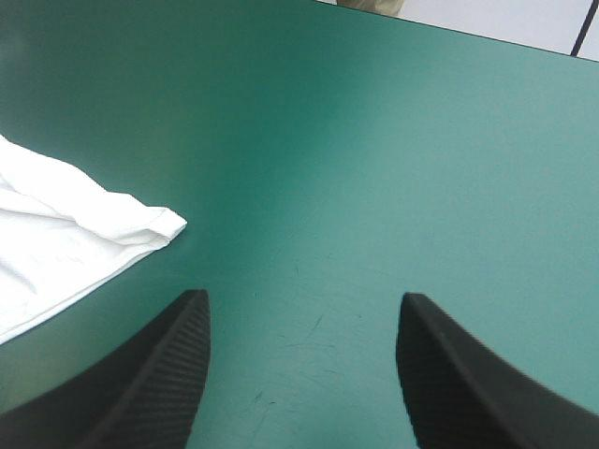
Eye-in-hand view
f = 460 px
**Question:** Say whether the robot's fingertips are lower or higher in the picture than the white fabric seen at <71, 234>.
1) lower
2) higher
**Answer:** 1) lower

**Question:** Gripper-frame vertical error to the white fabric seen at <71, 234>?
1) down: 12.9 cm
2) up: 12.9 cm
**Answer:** 1) down: 12.9 cm

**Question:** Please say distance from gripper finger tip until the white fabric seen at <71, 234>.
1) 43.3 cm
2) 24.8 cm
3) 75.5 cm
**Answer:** 1) 43.3 cm

